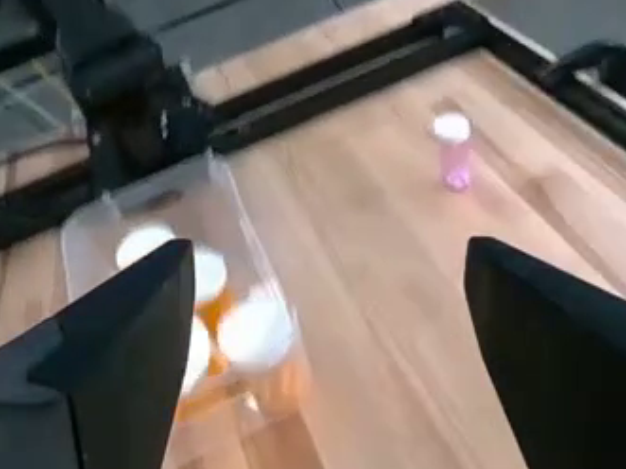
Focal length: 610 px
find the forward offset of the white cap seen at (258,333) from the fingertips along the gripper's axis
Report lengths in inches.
8.3 inches.

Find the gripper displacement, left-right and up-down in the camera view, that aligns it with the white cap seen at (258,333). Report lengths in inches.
Slide 1.0 inches to the left and 6.8 inches down.

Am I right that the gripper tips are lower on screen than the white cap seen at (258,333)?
No.

